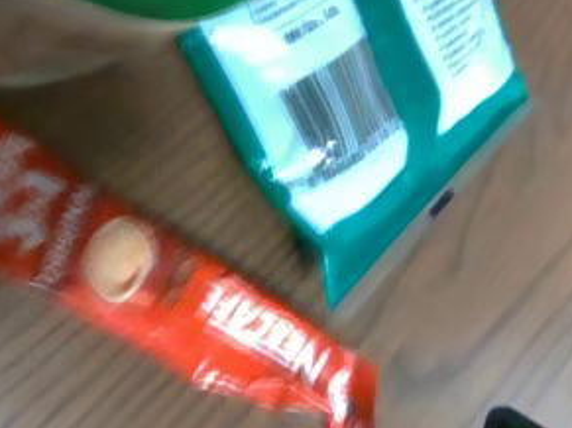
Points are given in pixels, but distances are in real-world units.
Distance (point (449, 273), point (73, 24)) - 7.9 inches
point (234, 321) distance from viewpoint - 6.6 inches
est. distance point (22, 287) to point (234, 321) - 2.2 inches
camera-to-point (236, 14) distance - 6.7 inches
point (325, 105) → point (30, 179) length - 3.5 inches
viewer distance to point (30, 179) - 5.3 inches
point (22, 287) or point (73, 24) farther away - Point (22, 287)
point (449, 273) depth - 10.1 inches
